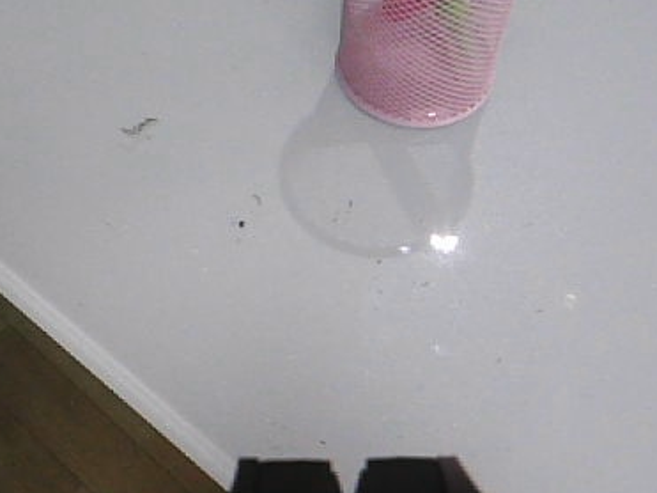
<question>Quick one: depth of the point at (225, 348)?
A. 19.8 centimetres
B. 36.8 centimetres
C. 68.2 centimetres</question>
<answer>B.</answer>
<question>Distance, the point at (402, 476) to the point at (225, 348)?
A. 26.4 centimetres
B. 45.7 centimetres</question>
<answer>A.</answer>
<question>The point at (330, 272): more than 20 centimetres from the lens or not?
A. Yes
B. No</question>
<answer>A.</answer>
